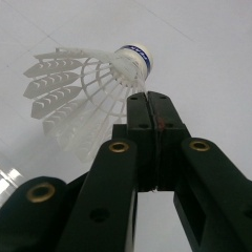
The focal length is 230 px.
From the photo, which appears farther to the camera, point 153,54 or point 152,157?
point 153,54

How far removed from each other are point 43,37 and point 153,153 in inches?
9.71

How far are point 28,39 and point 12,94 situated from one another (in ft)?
0.243

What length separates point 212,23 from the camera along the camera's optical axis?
0.302m

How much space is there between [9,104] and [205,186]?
23.4 cm

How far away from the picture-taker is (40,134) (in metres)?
0.231

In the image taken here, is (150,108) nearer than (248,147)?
Yes

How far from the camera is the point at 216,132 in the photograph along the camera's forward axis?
244mm

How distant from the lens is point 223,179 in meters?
0.062

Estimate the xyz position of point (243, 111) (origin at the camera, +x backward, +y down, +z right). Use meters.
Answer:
(-0.256, -0.016, 0.136)

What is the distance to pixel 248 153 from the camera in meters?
0.237

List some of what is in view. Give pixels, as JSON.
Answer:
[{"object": "shuttlecock", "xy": [90, 94]}]

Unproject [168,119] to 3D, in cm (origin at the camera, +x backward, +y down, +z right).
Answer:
(-9.7, -0.3, 1.8)

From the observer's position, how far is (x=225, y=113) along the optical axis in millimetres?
253

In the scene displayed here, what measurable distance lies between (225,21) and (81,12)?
7.60 inches

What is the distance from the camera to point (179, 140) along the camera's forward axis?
0.291 ft

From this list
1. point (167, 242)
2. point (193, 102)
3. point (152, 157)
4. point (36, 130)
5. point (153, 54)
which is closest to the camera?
point (152, 157)

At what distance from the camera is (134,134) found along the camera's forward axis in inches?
3.47
